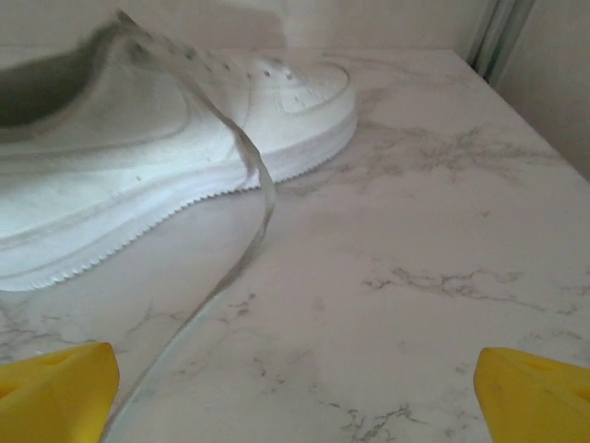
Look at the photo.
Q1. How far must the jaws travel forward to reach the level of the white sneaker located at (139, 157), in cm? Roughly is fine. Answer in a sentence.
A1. The approach depth from the fingertips to the white sneaker located at (139, 157) is about 11 cm.

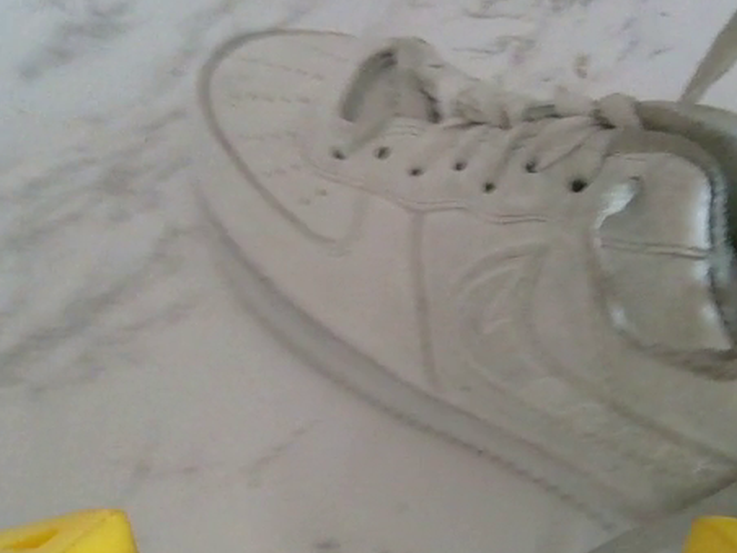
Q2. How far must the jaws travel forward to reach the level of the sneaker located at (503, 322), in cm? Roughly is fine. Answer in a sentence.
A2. The approach depth from the fingertips to the sneaker located at (503, 322) is about 7 cm.

